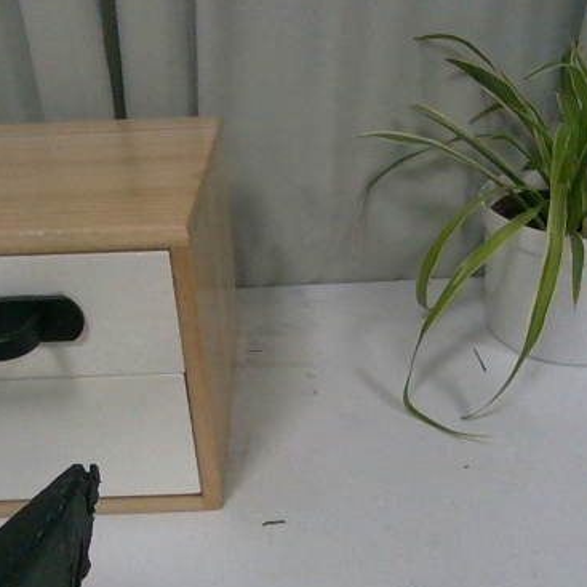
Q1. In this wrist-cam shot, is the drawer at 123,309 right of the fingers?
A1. No.

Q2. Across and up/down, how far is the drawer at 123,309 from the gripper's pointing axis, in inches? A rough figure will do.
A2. Left: 4 inches, down: 4 inches.

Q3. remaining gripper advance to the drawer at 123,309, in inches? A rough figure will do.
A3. Roughly 9 inches.

